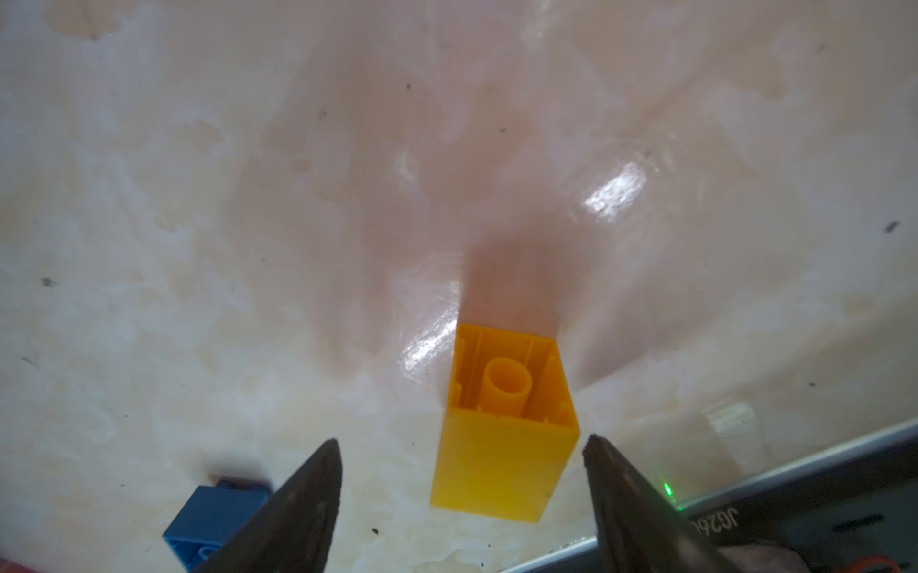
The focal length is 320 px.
Figure out the distance from the fingertips to the yellow lego at [501, 466]. No need to be exact. Reply in plain English. -> About 2 cm straight-line.
